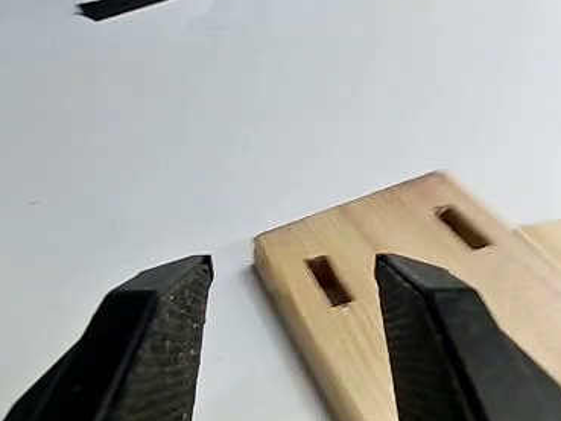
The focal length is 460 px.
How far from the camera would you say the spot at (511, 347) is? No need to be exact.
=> Maybe 6 cm.
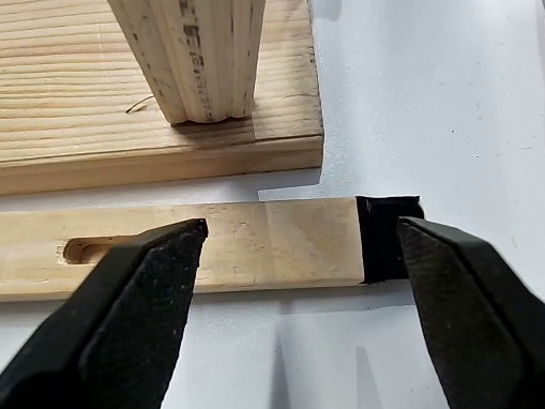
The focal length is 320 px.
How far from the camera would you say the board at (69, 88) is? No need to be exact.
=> Maybe 16 cm.
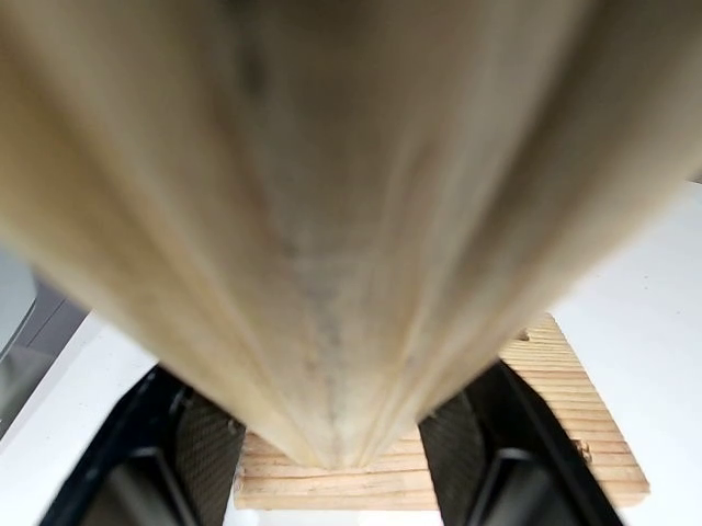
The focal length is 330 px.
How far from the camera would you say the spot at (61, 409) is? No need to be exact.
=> Maybe 20 cm.
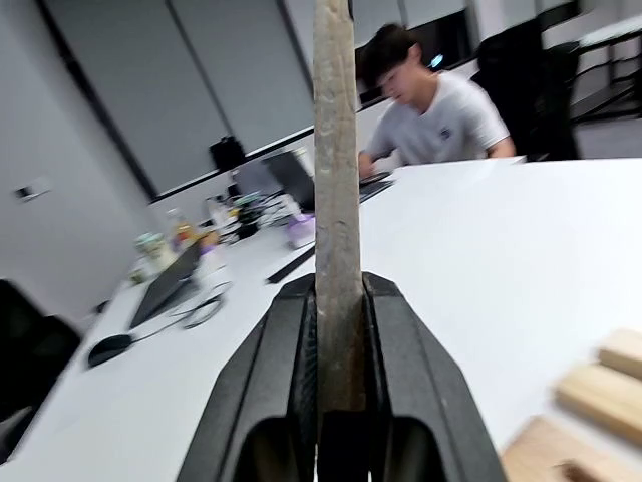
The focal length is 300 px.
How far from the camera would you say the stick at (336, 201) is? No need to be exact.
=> Maybe 9 cm.
